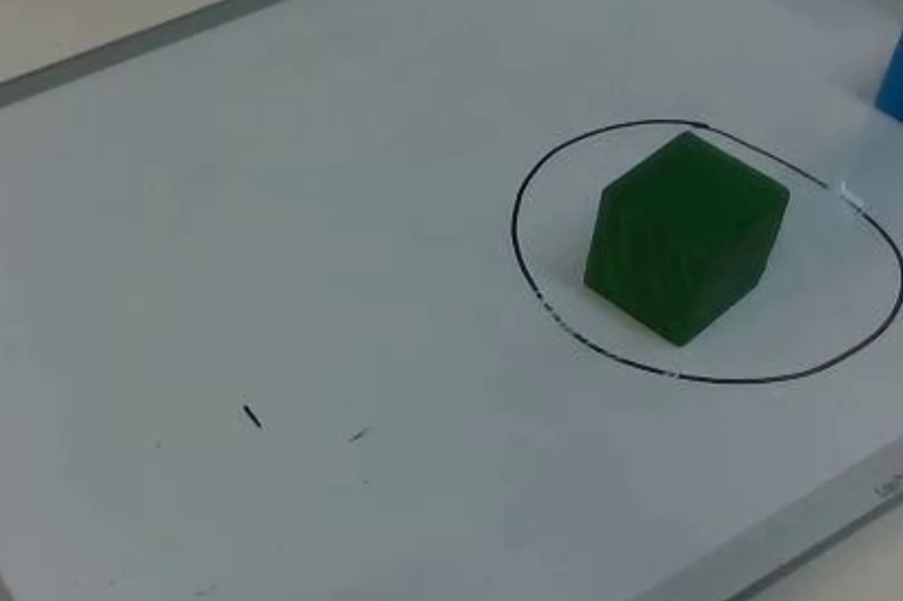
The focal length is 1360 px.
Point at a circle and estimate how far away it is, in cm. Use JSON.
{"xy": [833, 291], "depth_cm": 53.3}
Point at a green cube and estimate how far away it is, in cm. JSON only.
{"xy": [688, 225], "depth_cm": 48.4}
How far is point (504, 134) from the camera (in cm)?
60.0
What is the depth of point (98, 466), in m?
0.484
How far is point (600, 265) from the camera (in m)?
0.518
